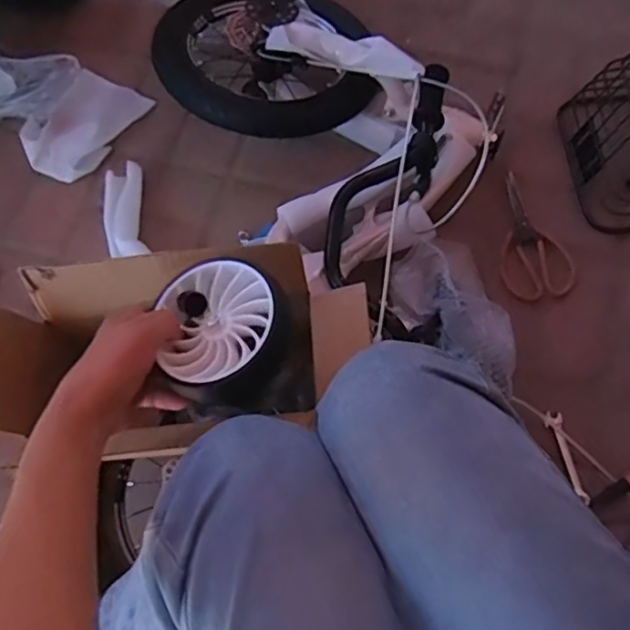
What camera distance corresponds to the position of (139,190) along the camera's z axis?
0.948 metres

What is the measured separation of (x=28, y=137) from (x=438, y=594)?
89.0 cm

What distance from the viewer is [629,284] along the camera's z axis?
34.06 inches

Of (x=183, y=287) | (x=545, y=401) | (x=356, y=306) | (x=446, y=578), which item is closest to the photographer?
(x=446, y=578)

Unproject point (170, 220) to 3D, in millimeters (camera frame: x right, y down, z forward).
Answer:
(-214, -140, 932)

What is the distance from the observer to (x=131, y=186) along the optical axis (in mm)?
940

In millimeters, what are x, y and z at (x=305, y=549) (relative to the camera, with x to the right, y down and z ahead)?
(-5, 137, 372)

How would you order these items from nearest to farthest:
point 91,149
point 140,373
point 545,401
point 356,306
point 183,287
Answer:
point 140,373 < point 183,287 < point 356,306 < point 545,401 < point 91,149

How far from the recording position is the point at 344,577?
376 mm

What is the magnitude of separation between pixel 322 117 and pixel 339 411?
0.657m

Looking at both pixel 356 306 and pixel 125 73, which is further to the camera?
pixel 125 73

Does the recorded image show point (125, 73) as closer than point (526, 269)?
No

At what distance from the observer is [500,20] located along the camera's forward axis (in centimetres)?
103.2

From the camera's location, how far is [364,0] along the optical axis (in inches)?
40.01

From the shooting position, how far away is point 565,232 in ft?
2.942

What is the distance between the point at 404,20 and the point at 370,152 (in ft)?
0.822

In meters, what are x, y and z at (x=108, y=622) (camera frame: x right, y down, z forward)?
(-0.202, 0.301, 0.633)

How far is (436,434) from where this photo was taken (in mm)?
377

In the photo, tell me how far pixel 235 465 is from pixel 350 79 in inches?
27.05

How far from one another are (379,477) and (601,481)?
1.713 ft

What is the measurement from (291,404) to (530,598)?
33.3 centimetres

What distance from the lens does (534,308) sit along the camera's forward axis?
2.890 ft

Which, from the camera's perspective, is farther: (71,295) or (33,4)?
(33,4)
